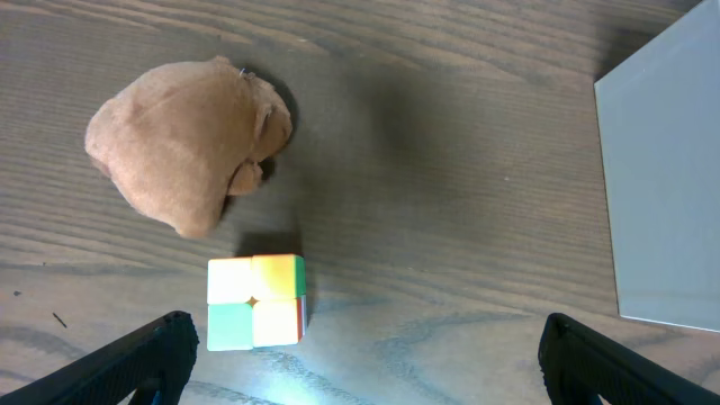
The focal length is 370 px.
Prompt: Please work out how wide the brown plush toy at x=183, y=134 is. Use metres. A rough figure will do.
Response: 0.10 metres

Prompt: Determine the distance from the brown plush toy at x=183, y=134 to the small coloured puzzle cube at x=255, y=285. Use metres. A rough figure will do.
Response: 0.09 metres

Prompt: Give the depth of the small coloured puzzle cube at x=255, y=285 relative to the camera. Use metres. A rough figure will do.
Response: 0.20 metres

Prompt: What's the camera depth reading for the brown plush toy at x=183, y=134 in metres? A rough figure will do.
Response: 0.19 metres

